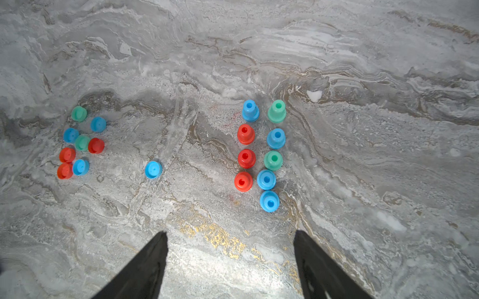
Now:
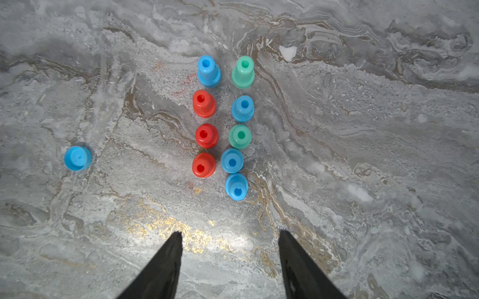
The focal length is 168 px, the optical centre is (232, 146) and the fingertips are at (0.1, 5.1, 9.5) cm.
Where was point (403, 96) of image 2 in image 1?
[430, 131]
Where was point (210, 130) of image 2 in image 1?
[250, 154]
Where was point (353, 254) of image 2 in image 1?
[388, 285]
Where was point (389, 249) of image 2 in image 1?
[431, 287]
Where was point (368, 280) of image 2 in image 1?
out of view
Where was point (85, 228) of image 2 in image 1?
[150, 224]
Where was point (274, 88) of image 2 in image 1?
[302, 122]
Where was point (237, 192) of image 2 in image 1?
[270, 205]
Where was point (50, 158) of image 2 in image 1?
[135, 168]
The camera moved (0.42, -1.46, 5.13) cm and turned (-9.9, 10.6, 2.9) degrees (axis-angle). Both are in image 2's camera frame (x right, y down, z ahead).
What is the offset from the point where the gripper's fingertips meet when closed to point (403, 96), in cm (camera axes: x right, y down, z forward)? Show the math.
Same point in image 1: (430, 131)
Lens distortion: small
With the camera's turn undone = (430, 131) rotated by (9.9, -10.6, -2.9) degrees = (372, 98)
Disparity in x = 372 − 403 = -31 px
Pixels from centre = 372 − 232 = 140 px
Depth = (focal length × move right − pixels from centre × move ahead) / disparity = (168 × 0.42 − 140 × 5.13) / (-31) = (70.56 − 718.2) / (-31) = -647.64 / (-31) = 20.9 cm
Right of the camera ≈ 21.4 cm
Down from the camera ≈ -5.8 cm
Offset = (right, down, depth) − fingertips = (21.4, -5.8, 20.9) − (0.1, 5.1, 9.5) = (21.3, -10.9, 11.4) cm
If I closed now, would that point be between the fingertips? no
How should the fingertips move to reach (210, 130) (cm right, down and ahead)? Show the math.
Same point in image 1: (250, 154)
Lens distortion: small
With the camera's turn undone = (250, 154) rotated by (9.9, -10.6, -2.9) degrees = (218, 125)
Disparity in x = 218 − 210 = 8 px, too small to triangulate
Depth by eye ≈ 16.6 cm
Right of the camera ≈ -2.1 cm
Down from the camera ≈ -1.4 cm
Offset = (right, down, depth) − fingertips = (-2.1, -1.4, 16.6) − (0.1, 5.1, 9.5) = (-2.2, -6.5, 7.1) cm
If I closed now, would that point be between the fingertips? no
